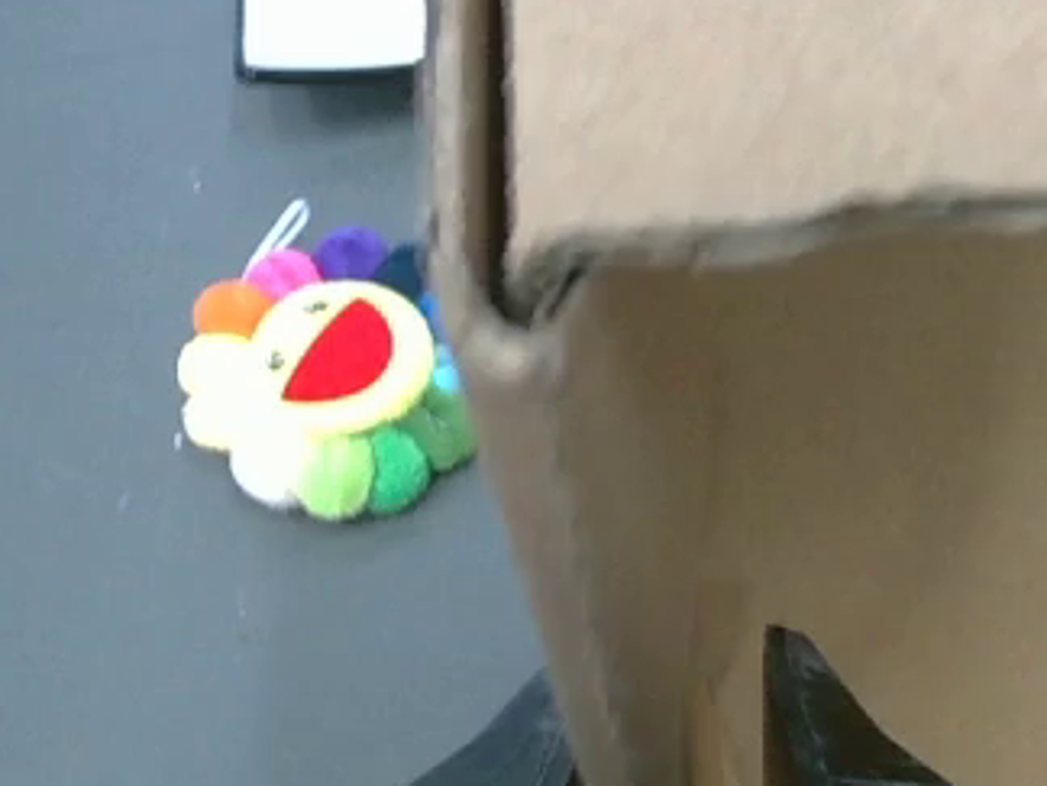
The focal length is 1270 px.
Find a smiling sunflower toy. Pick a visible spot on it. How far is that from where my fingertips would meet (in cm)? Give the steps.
Where the fingertips would meet: pixel (683, 663), depth ≈ 14.9 cm
Smiling sunflower toy: pixel (318, 383), depth ≈ 26.5 cm
Forward = object depth - fingertip depth = 26.5 - 14.9 = 11.6 cm
Right of the fingertips ≈ -7.6 cm
Down from the fingertips ≈ -4.4 cm
Straight-line distance = sqrt(forward^2 + right^2 + down^2) = sqrt(11.6^2 + (-7.6)^2 + (-4.4)^2) = 14.5 cm
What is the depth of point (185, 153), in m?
0.34
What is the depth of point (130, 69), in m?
0.36
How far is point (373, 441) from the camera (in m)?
0.26
